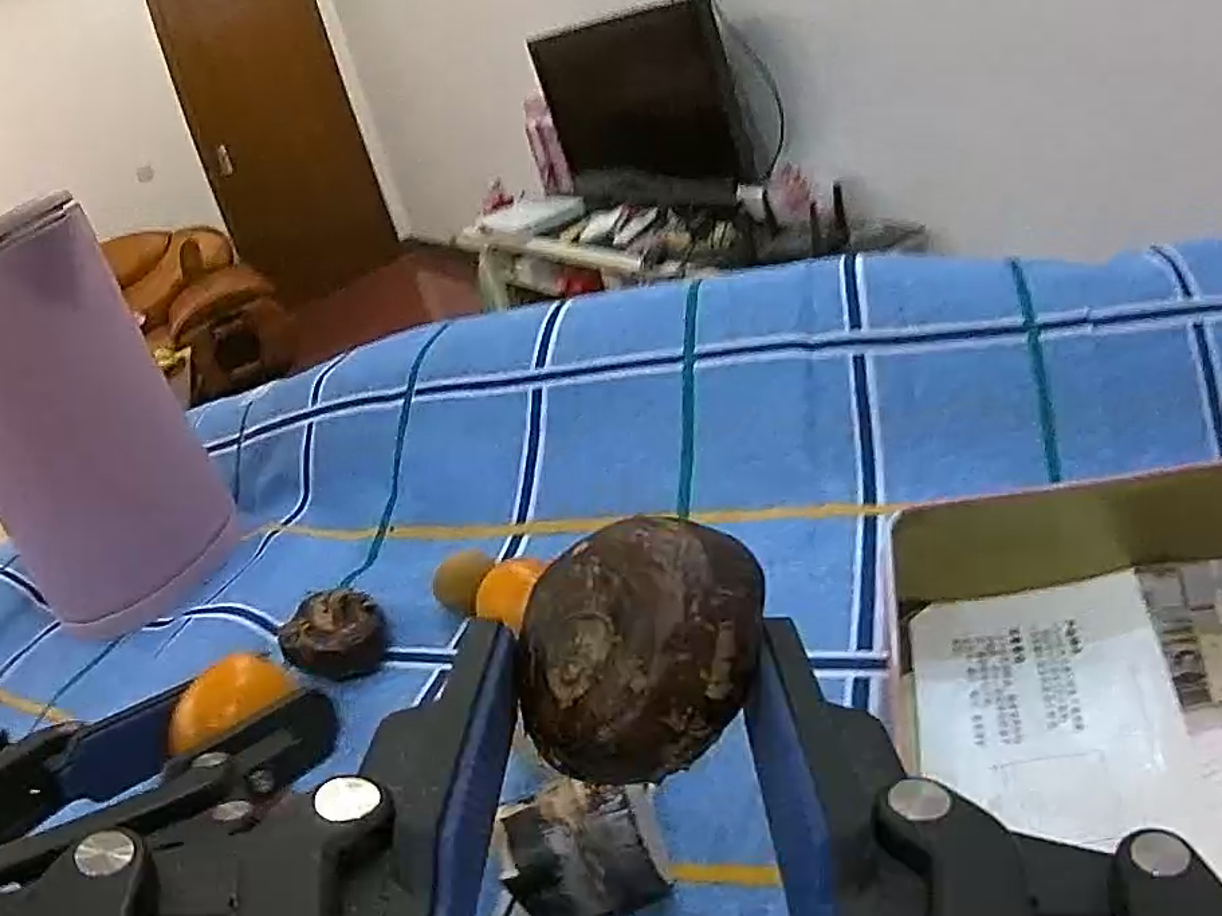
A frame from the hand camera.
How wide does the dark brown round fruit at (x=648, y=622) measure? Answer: 3.4cm
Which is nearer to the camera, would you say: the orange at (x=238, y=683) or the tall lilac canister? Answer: the orange
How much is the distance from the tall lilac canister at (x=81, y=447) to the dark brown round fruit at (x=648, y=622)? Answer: 38.0cm
